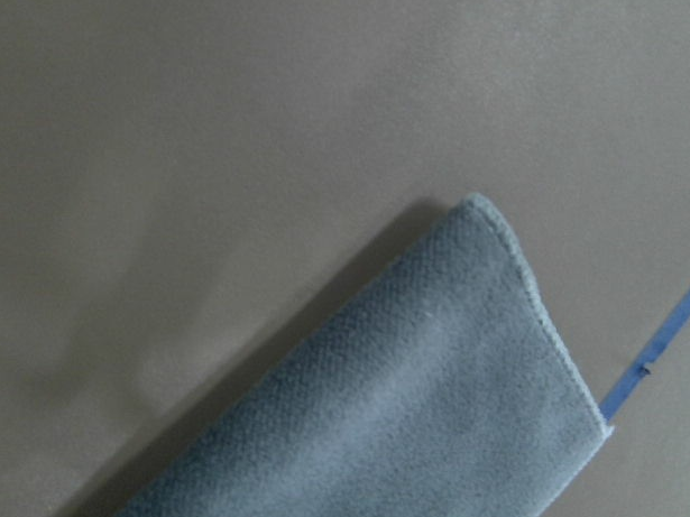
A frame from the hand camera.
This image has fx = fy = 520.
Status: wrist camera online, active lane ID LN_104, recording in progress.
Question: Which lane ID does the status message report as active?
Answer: Lane LN_104

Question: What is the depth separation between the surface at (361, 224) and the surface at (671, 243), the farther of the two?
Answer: The surface at (671, 243) is farther by 1.8 inches.

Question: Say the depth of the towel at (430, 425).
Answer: 6.9 inches or so.

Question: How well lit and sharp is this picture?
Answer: It is rather dim and slightly soft, with muted colours.

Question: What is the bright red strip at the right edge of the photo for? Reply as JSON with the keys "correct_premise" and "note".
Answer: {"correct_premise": false, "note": "The strip at the right edge is blue, not red, and the photo doesn't show what it is for."}

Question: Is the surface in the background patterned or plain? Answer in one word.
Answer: Plain

